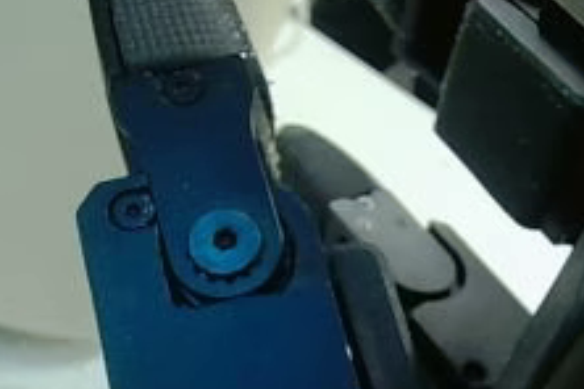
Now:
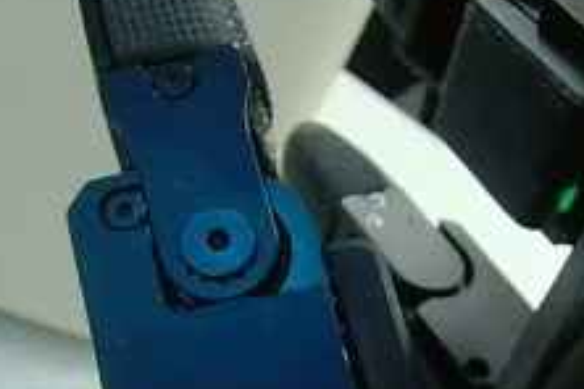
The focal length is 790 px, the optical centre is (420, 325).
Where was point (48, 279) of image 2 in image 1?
out of view
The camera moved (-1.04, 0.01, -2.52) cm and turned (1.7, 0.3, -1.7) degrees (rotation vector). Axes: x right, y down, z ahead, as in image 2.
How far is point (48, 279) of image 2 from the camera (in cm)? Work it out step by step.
Match in image 1: out of view, so can't triangulate
Estimated depth: about 23.6 cm
